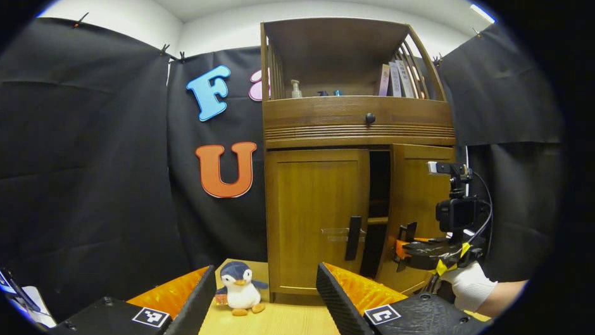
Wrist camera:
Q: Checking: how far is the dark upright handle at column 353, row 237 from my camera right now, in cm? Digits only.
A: 46.4
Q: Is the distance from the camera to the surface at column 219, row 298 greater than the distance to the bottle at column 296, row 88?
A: nope
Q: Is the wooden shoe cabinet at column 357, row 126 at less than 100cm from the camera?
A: yep
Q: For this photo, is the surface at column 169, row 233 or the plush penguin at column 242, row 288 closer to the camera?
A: plush penguin at column 242, row 288
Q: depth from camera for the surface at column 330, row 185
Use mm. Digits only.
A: 499
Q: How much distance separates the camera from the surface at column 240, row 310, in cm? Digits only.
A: 46.9
